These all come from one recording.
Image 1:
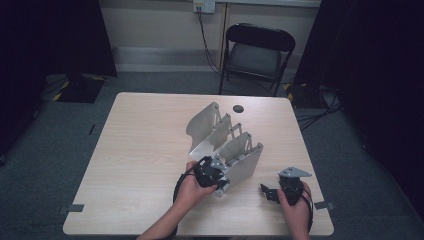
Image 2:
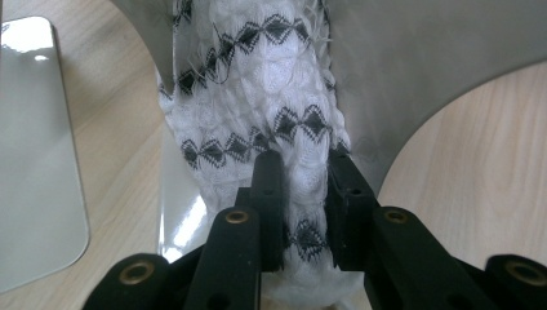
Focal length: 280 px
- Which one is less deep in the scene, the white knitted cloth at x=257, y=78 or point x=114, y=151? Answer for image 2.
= white knitted cloth at x=257, y=78
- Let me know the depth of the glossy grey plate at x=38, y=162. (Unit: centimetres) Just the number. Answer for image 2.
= 12.1
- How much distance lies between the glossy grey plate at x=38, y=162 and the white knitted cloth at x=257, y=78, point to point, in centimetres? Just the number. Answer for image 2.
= 10.4
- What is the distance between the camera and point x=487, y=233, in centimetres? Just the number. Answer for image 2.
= 12.5
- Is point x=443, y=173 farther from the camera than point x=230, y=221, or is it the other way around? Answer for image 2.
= point x=443, y=173
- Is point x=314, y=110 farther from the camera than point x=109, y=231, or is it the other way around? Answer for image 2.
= point x=109, y=231
